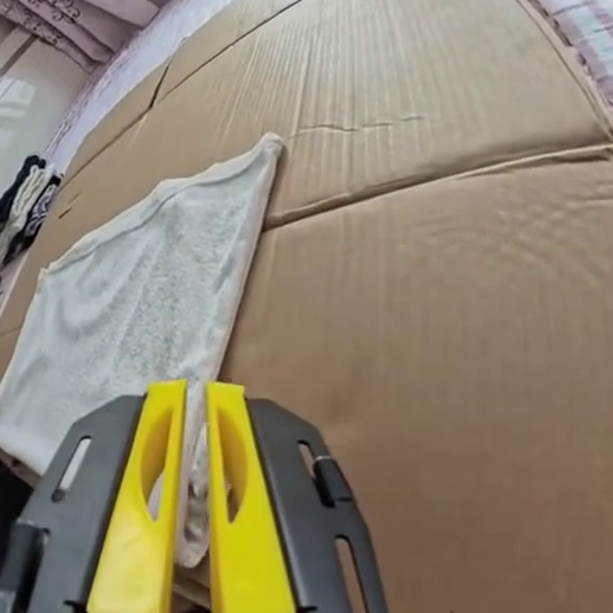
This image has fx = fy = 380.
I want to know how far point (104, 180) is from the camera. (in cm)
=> About 189.4 centimetres from the camera.
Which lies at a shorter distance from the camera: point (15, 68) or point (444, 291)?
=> Point (444, 291) is the nearer one.
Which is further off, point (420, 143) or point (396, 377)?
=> I think point (420, 143).
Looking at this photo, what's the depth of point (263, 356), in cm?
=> Roughly 67.1 centimetres.
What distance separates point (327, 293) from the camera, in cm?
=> Roughly 65.1 centimetres.
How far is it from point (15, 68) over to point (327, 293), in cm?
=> Close to 643.0 centimetres.
